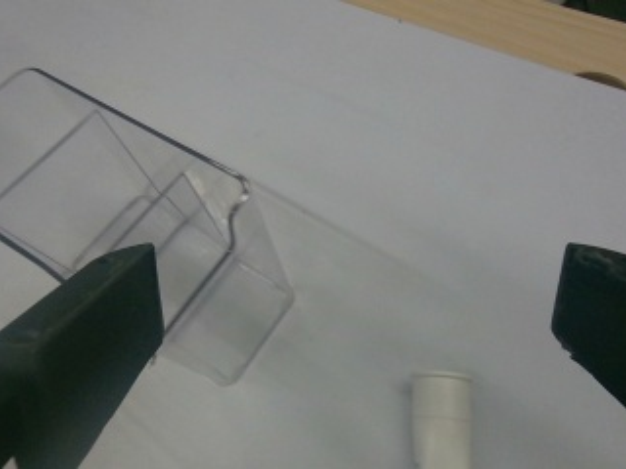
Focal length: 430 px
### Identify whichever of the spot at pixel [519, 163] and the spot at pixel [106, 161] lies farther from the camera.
the spot at pixel [106, 161]

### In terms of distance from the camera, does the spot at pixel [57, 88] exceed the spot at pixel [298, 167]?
yes

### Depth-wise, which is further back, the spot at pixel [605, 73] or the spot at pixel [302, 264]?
the spot at pixel [605, 73]

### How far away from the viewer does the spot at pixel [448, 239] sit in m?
roughly 0.235 m

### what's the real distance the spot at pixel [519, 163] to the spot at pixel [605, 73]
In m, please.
roughly 0.124 m

